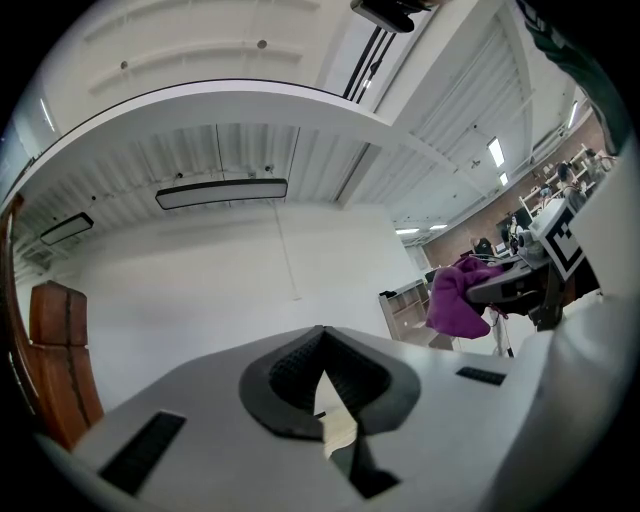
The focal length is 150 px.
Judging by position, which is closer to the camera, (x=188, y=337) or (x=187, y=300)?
(x=188, y=337)

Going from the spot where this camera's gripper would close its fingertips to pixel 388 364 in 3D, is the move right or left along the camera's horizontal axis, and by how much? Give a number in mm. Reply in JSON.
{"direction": "right", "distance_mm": 25}

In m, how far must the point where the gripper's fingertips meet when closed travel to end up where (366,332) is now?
1.776

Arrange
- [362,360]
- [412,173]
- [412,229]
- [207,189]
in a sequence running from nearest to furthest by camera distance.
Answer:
[362,360]
[207,189]
[412,173]
[412,229]

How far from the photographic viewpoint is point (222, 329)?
1171 millimetres

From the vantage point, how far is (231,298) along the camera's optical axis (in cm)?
131.3

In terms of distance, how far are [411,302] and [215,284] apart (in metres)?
2.393

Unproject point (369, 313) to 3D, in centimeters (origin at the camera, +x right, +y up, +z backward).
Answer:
(59.1, -71.4, -169.6)

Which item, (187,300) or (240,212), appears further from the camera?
(240,212)

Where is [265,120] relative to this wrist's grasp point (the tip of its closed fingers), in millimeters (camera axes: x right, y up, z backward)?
(-395, 1002, -721)

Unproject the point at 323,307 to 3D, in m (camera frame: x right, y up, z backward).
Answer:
(0.035, -0.571, -1.560)

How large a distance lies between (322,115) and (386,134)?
676 millimetres

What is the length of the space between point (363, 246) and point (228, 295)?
1.778m

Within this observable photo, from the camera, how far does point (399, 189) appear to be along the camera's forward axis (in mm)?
2488

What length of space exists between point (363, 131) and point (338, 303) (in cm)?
173.8

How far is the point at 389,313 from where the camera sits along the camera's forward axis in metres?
1.671

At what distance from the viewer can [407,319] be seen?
1.838m

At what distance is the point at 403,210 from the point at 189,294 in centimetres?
416.3

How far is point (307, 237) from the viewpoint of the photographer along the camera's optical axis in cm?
187.3

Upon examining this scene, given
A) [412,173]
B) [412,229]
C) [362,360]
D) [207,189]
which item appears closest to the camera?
[362,360]

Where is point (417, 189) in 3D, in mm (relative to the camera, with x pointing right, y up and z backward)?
(1959, 1304, -2608)

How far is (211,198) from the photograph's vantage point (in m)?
1.111

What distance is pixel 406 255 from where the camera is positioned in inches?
92.93

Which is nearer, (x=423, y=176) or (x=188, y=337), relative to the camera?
(x=188, y=337)

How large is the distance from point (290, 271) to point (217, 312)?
33.20 inches

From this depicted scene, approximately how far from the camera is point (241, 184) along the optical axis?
3.660 ft

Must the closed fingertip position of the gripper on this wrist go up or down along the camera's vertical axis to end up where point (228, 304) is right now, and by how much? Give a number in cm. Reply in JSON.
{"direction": "down", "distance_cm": 43.1}
